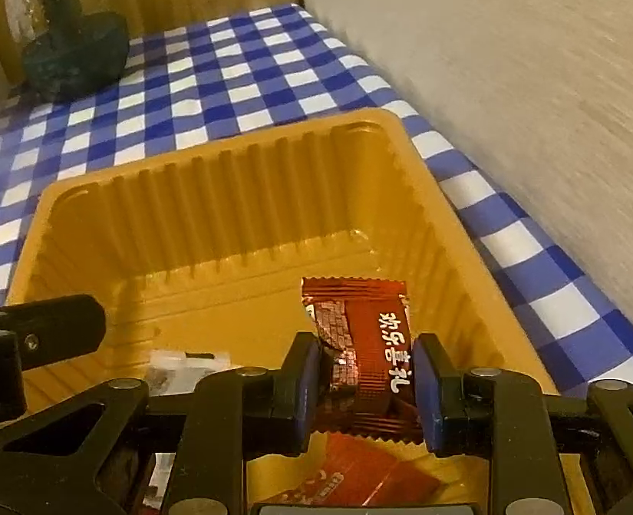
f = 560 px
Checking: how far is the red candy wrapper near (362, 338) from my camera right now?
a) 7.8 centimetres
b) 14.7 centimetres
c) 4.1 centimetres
b
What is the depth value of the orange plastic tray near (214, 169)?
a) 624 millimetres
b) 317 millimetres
b
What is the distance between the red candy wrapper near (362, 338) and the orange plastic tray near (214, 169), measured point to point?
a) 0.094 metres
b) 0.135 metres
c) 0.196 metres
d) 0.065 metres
c
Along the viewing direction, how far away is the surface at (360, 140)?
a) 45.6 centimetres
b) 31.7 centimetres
b
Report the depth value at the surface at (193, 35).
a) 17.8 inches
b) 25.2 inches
b
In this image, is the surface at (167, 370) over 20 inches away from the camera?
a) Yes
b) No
b
